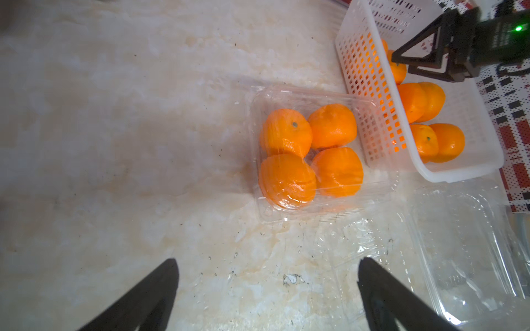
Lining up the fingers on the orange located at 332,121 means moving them 90 mm to the right and 20 mm up.
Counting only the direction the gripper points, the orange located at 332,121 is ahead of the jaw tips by 194 mm.
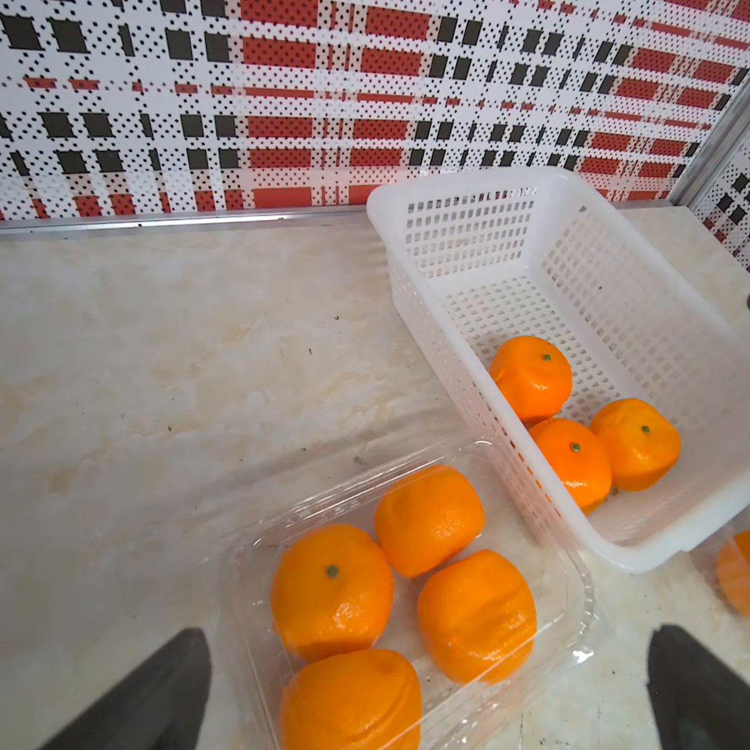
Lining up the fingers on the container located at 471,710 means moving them 29 mm to the right and 214 mm down.
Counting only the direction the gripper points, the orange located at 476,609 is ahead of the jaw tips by 127 mm.
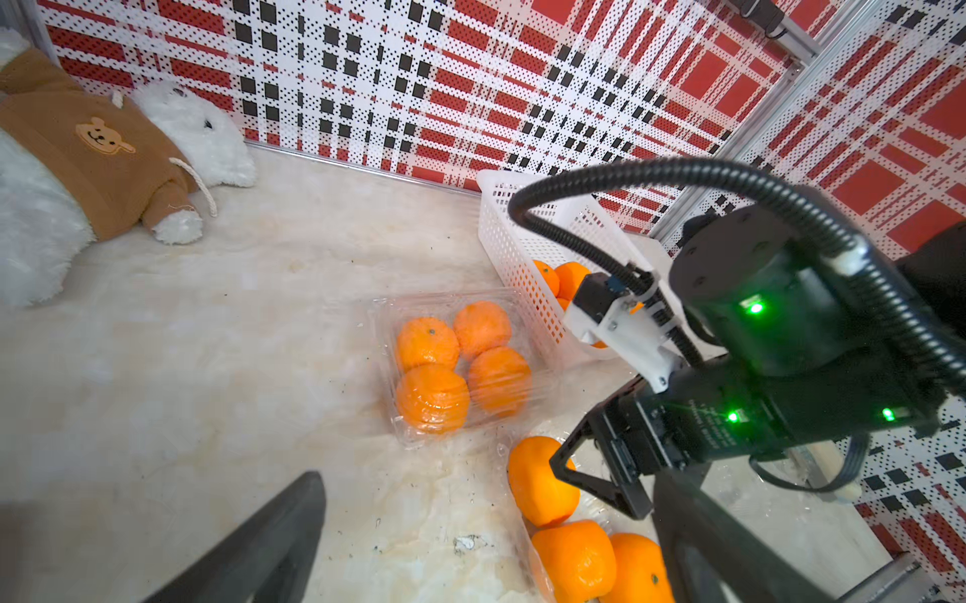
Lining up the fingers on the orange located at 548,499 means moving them 55 mm to the right and 202 mm down.
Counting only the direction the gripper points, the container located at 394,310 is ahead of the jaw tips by 326 mm.
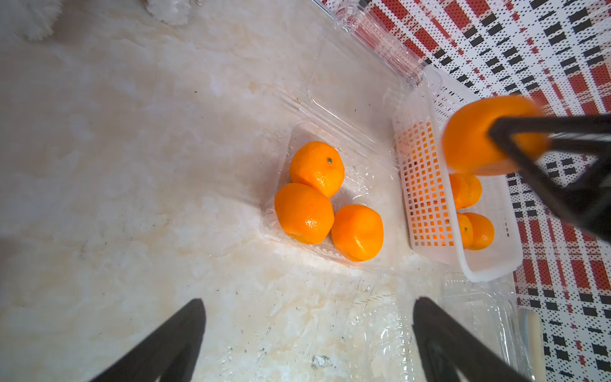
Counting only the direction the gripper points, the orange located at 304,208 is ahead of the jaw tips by 137 mm.
